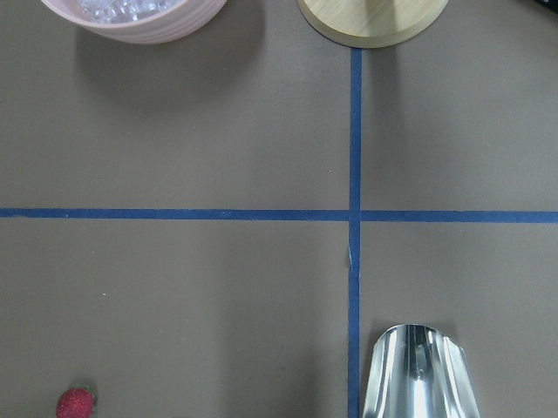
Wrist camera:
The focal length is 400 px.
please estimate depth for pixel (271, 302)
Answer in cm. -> 36.8 centimetres
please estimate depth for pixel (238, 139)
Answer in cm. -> 38.7 centimetres
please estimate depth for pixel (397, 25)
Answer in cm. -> 36.1 centimetres
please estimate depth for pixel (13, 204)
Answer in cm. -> 42.0 centimetres
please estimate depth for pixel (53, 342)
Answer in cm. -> 39.9 centimetres
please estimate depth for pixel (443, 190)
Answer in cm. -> 35.3 centimetres
